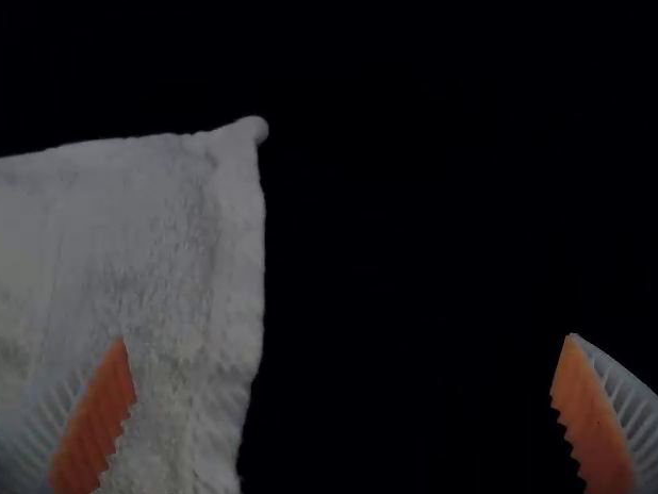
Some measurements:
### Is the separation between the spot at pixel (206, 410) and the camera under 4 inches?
No

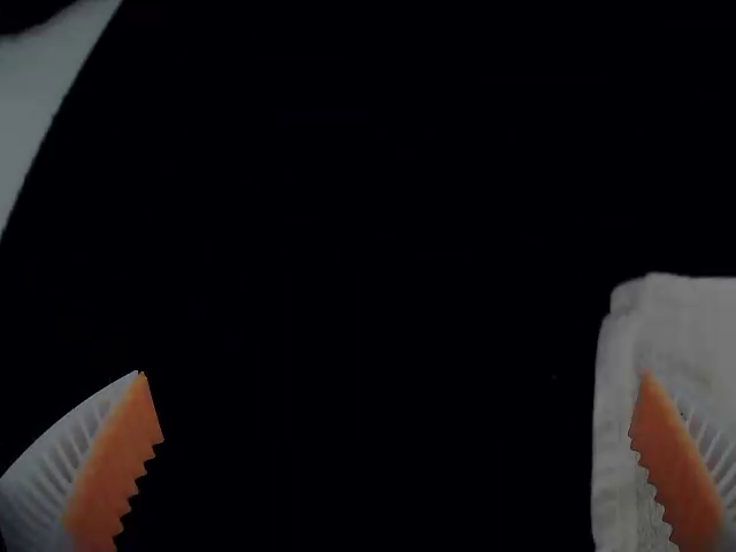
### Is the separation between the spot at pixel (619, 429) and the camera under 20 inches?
Yes

